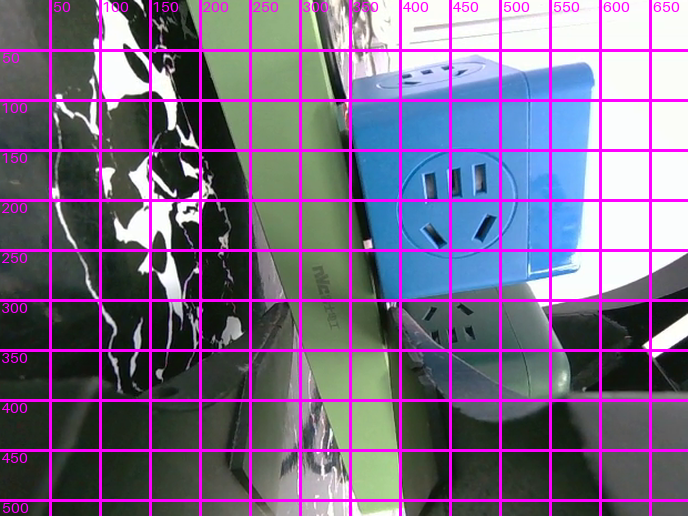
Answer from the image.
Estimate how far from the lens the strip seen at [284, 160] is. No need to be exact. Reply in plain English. The strip seen at [284, 160] is at a depth of 115 mm.
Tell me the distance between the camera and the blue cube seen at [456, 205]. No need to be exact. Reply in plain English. Seen from the camera, the blue cube seen at [456, 205] lies at a depth of 115 mm.
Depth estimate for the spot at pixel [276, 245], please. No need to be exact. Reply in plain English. The distance from the camera to the spot at pixel [276, 245] is 129 mm.
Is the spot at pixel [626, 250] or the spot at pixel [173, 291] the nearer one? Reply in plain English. Comparing the spot at pixel [626, 250] with the spot at pixel [173, 291], the nearer to the camera is the spot at pixel [173, 291].
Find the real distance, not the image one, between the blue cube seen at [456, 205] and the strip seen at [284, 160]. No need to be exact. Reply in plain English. Measured in 3D, the distance from the blue cube seen at [456, 205] to the strip seen at [284, 160] is 47 mm.
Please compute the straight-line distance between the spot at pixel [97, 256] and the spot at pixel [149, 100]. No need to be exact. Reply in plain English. The 3D distance between the spot at pixel [97, 256] and the spot at pixel [149, 100] comes to 41 mm.
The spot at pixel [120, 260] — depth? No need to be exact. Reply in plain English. From where the picture was taken, the spot at pixel [120, 260] is about 92 mm away.
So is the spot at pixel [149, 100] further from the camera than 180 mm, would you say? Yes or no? No.
